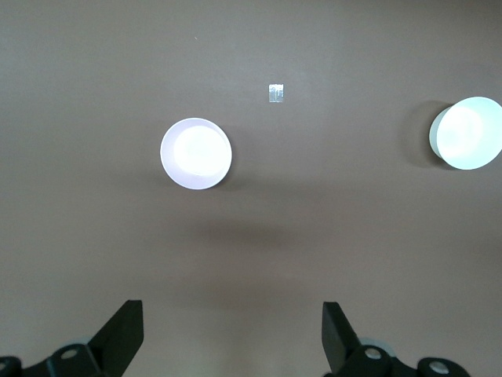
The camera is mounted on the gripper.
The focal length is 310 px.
Query: For a straight-on approach to the white bowl at column 196, row 149, what lateral and vertical repositioning does the gripper need first?
Result: Left by 9.3 cm, then up by 10.4 cm.
Query: In the direction the fingers point, how far is the white bowl at column 196, row 149 ahead of the jaws?
Result: ~39.6 cm.
